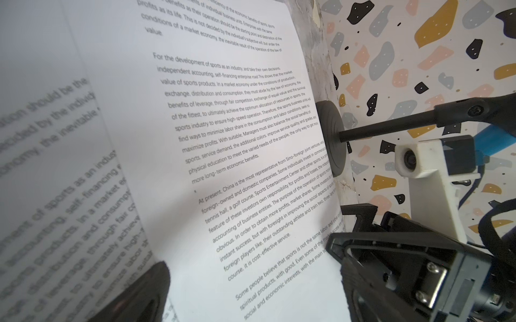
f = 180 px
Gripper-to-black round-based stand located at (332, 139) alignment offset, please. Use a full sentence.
To point right at the black round-based stand located at (332, 139), I need to shift 11.5 centimeters right and 0.8 centimeters up.
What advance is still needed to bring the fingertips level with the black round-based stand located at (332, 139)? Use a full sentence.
Depth-wise, along the approach, the black round-based stand located at (332, 139) lies in front of the fingers by 18.6 centimeters.
